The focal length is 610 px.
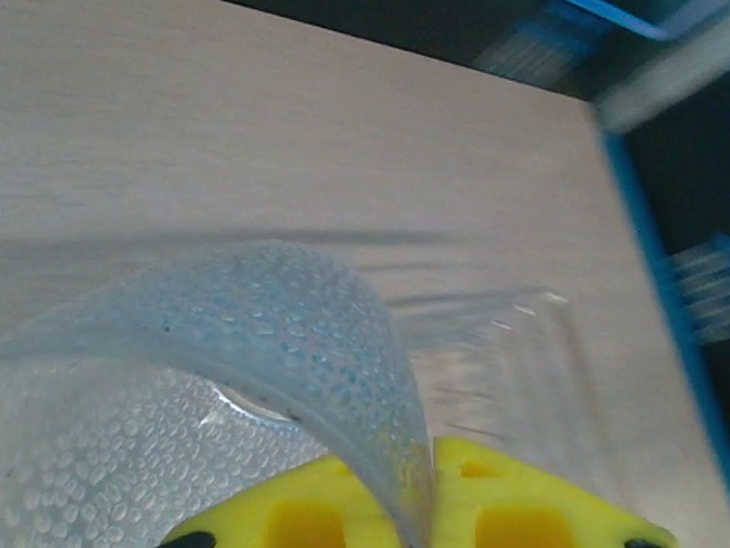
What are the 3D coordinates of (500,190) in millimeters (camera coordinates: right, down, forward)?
(160, -99, 698)

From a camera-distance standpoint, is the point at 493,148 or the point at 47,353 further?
the point at 493,148

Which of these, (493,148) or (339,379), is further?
(493,148)

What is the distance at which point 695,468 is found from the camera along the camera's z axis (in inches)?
28.16

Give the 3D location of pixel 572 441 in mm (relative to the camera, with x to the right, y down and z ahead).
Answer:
(214, 173, 615)

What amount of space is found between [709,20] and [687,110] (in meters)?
0.13

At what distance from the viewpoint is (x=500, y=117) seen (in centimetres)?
75.2

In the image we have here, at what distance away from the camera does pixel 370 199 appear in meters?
0.58

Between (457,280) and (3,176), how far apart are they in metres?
0.39

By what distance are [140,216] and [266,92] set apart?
0.18m

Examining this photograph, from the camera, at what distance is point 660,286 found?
0.84m

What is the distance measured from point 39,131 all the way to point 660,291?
0.77 meters

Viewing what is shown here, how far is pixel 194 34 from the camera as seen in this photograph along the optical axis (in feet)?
1.77

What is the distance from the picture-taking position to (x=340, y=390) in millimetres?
73

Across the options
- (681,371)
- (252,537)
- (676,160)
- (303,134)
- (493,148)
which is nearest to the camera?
(252,537)

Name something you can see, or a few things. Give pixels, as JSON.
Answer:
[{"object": "held cup", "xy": [145, 390]}]

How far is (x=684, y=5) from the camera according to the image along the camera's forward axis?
27.89 inches

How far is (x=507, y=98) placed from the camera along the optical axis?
77.7cm
